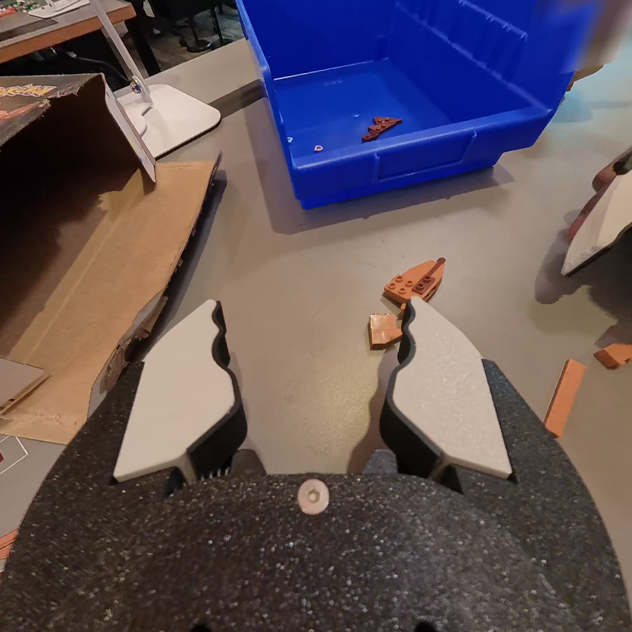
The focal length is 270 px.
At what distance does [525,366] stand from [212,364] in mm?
177

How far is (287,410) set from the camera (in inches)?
6.16

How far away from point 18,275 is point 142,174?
13.8 centimetres

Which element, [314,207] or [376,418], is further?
[314,207]

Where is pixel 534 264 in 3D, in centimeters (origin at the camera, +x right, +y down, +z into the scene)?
(16.0, -3.8, 19.4)

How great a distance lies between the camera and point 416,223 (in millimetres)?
222

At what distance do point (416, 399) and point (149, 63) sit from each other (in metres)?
2.116

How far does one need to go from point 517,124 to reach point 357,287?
170 millimetres

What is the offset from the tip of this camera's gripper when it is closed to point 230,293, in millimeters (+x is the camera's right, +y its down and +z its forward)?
(-63, -7, 55)

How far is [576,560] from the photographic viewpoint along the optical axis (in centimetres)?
4.5

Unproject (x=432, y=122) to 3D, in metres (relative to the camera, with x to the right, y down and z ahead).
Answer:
(0.126, -0.209, 0.287)

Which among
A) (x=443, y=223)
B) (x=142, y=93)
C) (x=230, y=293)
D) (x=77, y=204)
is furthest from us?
(x=142, y=93)

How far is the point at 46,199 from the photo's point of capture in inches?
10.12

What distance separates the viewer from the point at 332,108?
0.314 m

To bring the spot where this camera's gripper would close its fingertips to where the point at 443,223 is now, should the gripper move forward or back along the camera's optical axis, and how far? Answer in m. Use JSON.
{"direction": "forward", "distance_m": 0.076}

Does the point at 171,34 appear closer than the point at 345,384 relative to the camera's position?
No

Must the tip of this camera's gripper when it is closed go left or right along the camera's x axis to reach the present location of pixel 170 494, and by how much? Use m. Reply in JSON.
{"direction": "left", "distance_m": 0.029}

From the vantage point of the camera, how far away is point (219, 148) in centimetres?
29.4

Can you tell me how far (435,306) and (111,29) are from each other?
0.451m

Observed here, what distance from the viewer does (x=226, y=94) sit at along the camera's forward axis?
0.353 m

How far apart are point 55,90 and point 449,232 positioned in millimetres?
322

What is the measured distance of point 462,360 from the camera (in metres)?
0.086

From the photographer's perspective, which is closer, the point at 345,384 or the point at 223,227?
the point at 345,384

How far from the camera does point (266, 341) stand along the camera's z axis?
0.179m

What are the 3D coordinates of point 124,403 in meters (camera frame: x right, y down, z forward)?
(-0.052, 0.024, 0.072)

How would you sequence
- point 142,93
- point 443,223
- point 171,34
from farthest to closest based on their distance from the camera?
point 171,34 > point 142,93 > point 443,223

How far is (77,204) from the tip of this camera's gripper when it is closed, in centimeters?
26.9
